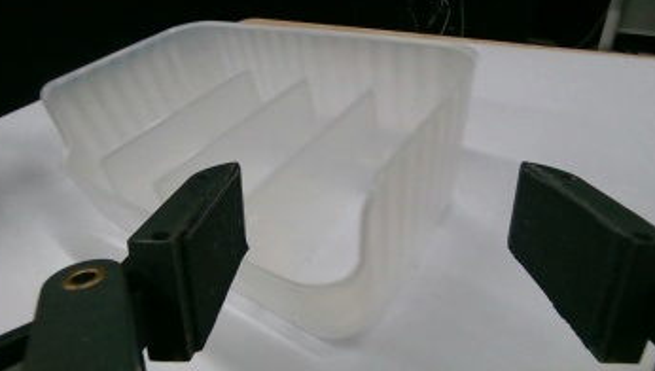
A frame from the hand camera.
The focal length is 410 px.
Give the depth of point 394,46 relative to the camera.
22.4 centimetres, roughly.
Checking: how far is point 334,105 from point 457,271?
13.1 centimetres
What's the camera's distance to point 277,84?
That's 29.3 centimetres.
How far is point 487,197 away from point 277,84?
Roughly 16.2 centimetres in a straight line.
